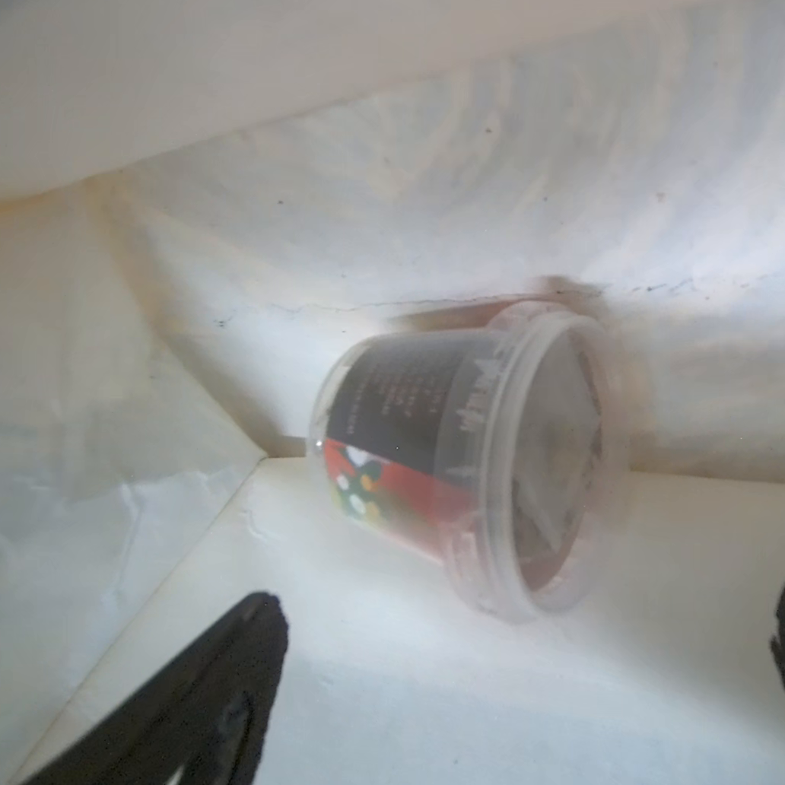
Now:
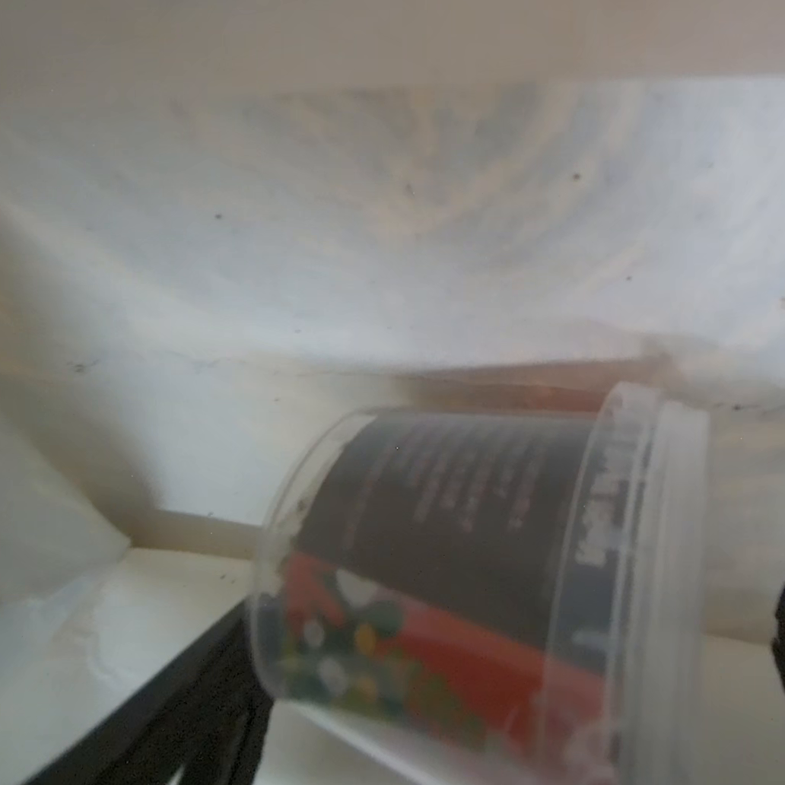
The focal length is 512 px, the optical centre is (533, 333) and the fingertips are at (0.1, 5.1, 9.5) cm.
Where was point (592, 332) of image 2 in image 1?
[532, 245]
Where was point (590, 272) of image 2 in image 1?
[518, 199]
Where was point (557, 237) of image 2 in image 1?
[489, 178]
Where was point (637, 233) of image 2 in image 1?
[540, 164]
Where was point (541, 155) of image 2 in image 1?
[461, 120]
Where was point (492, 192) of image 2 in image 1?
[438, 153]
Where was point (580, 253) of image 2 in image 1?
[507, 186]
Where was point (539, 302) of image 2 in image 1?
[491, 228]
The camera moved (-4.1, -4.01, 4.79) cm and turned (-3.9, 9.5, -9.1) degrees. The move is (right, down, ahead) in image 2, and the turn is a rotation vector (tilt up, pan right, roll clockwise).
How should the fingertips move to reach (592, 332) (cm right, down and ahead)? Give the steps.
In image 1: (532, 245)
Lens distortion: small
With the camera's turn undone = (532, 245) rotated by (3.9, -9.5, 9.1) degrees = (463, 202)
Shift in y = 202 − 332 = -130 px
Pixels from centre = 202 − 333 = -131 px
Depth = (focal length × move down − pixels from centre × move ahead) / shift = (512 × (-4.01) − (-131) × 4.79) / (-130) = (-2053.12 − (-627.49)) / (-130) = -1425.63 / (-130) = 11.0 cm
Right of the camera = (x − centre x) × depth / focal length = (592 − 533) × 11.0 / 512 = 1.3 cm
Down from the camera = (y − centre y) × depth / focal length = (332 − 333) × 11.0 / 512 = 0.0 cm
From the fingertips = (right, down, depth) − fingertips = (1.3, 0.0, 11.0) − (0.1, 5.1, 9.5) = (1.2, -5.1, 1.5) cm
Between the fingers? no
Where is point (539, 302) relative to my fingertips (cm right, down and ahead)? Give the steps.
In image 1: (491, 228)
Lens distortion: small
With the camera's turn undone = (491, 228) rotated by (3.9, -9.5, 9.1) degrees = (423, 175)
Shift in y = 175 − 302 = -127 px
Pixels from centre = 175 − 333 = -158 px
Depth = (focal length × move down − pixels from centre × move ahead) / shift = (512 × (-4.01) − (-158) × 4.79) / (-127) = (-2053.12 − (-756.82)) / (-127) = -1296.3 / (-127) = 10.2 cm
Right of the camera = (x − centre x) × depth / focal length = (539 − 533) × 10.2 / 512 = 0.1 cm
Down from the camera = (y − centre y) × depth / focal length = (302 − 333) × 10.2 / 512 = -0.6 cm
From the fingertips = (right, down, depth) − fingertips = (0.1, -0.6, 10.2) − (0.1, 5.1, 9.5) = (0.0, -5.7, 0.7) cm
Between the fingers? no
